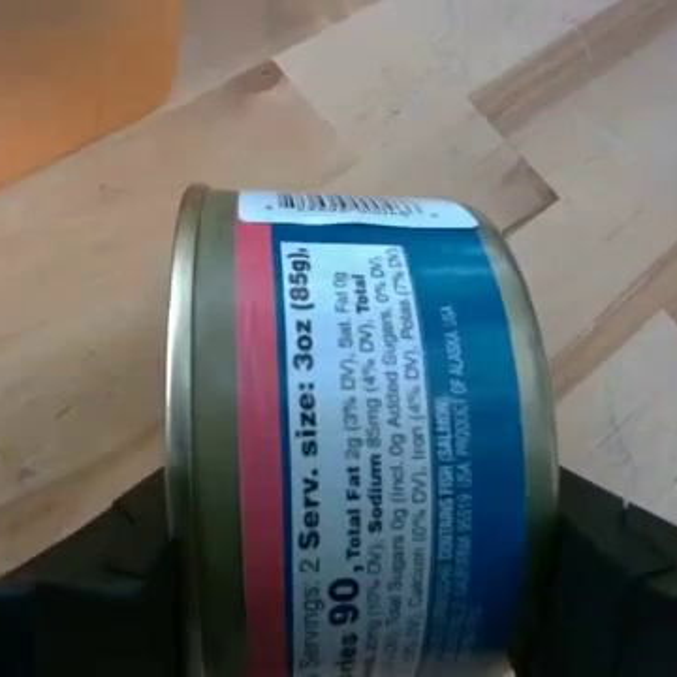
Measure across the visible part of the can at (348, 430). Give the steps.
Actual size ≈ 4.5 cm
Edge pixels: (166, 430), (553, 430)
Size in the image = 553 − 166 = 387 px
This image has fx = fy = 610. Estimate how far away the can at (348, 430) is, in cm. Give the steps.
Depth = focal length × actual size ÷ size in the image = 610 × 4.5 ÷ 387 = 7.1 cm
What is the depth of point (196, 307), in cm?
7.0
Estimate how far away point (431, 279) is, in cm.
7.6
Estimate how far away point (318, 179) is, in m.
0.175
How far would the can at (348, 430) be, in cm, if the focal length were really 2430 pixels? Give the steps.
Depth = focal length × actual size ÷ size in the image = 2430 × 4.5 ÷ 387 = 28.3 cm
